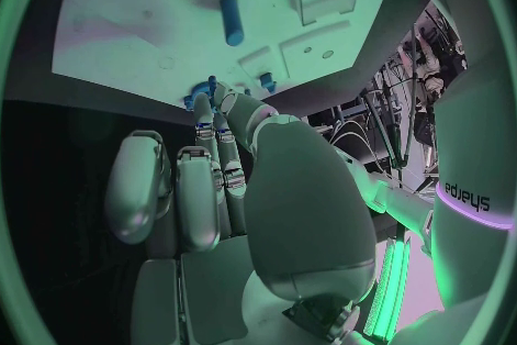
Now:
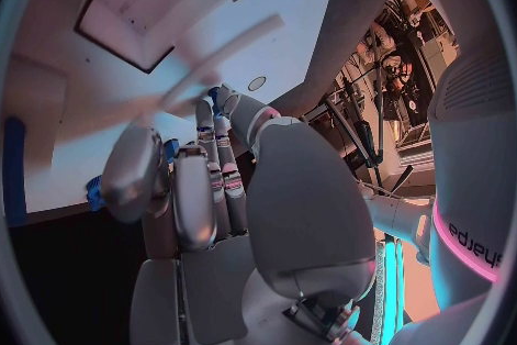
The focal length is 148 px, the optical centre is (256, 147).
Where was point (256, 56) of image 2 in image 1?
[332, 38]
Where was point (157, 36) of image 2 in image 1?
[313, 15]
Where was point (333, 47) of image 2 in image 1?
[375, 47]
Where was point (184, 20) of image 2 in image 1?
[322, 14]
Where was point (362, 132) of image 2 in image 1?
[393, 134]
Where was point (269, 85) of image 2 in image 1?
[331, 60]
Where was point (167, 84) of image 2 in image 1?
[290, 35]
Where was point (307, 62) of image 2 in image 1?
[357, 52]
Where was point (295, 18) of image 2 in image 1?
[356, 24]
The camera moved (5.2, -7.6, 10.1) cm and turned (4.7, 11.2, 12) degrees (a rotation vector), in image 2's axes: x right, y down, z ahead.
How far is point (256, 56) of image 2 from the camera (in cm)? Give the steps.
Match in image 1: (332, 38)
Lens distortion: too large to triangulate
Estimated depth ≈ 12.0 cm
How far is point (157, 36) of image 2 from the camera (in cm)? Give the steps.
Match in image 1: (313, 15)
Lens distortion: too large to triangulate
Estimated depth ≈ 4.7 cm
